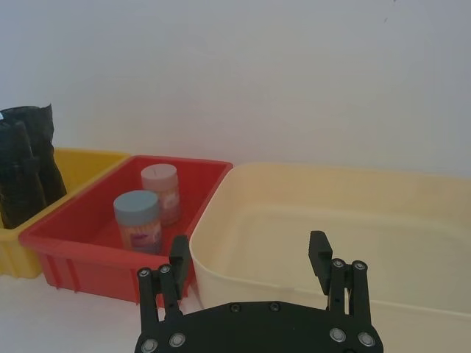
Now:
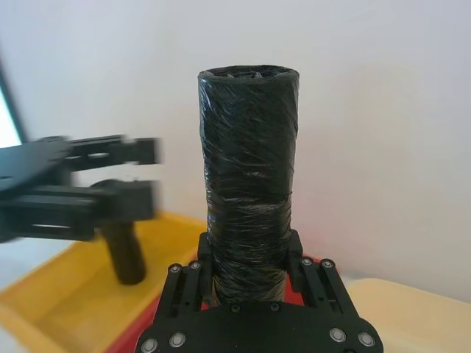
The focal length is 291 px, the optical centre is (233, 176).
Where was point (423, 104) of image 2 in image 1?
[251, 32]
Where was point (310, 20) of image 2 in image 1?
out of view
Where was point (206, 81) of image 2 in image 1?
moved
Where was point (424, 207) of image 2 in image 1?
[267, 113]
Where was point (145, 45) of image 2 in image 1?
out of view
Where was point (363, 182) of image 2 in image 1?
[227, 103]
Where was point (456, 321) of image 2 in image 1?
[291, 178]
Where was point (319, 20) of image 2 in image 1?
out of view
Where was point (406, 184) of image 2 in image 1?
[253, 98]
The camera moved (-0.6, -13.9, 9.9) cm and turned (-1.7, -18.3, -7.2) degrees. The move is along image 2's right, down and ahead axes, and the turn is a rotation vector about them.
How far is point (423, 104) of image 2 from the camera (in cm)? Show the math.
Same point in image 1: (251, 32)
Lens distortion: small
With the camera's turn undone = (251, 32) rotated by (1.7, 18.3, 7.2) degrees = (372, 18)
Parallax in y = 18 − 104 = -86 px
Pixels from centre = 18 − 176 = -158 px
Depth = (focal length × move down − pixels from centre × move ahead) ÷ parallax = (291 × (-13.9) − (-158) × 9.9) ÷ (-86) = (-4044.9 − (-1564.2)) ÷ (-86) = -2480.7 ÷ (-86) = 28.8 cm
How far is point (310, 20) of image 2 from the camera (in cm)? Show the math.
Same point in image 1: out of view, so can't triangulate
Estimated depth ≈ 31.3 cm
